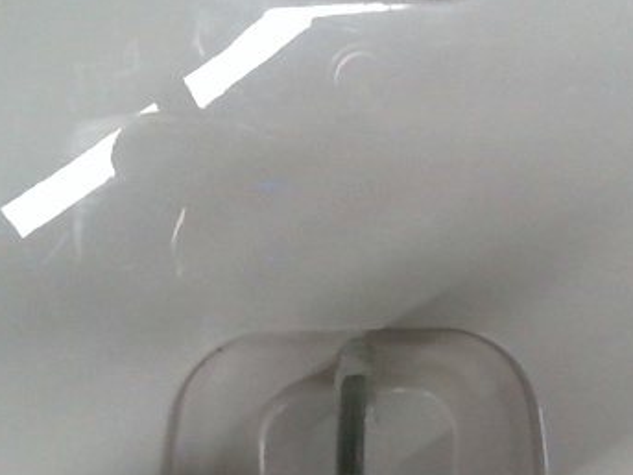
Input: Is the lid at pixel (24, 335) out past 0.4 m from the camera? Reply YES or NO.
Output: NO.
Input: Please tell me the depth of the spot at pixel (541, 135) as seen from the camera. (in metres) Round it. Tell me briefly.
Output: Close to 0.16 m.
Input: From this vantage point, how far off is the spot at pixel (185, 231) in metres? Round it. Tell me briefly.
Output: 0.17 m, roughly.
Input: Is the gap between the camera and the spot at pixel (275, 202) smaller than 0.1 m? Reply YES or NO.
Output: NO.
